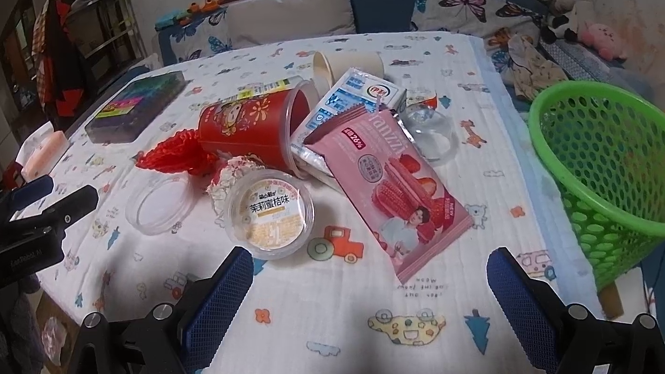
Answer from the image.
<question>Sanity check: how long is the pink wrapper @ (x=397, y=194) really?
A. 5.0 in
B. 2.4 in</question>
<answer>A</answer>
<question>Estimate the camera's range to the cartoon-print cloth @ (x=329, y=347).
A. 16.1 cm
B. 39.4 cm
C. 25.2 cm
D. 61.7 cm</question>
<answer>A</answer>
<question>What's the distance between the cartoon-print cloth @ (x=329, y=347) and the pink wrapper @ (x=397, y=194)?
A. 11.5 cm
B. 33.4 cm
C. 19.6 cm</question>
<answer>A</answer>
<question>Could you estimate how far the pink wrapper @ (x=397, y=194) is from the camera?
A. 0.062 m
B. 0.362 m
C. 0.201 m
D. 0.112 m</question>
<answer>C</answer>
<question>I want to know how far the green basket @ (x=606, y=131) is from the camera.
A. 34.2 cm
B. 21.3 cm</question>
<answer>A</answer>
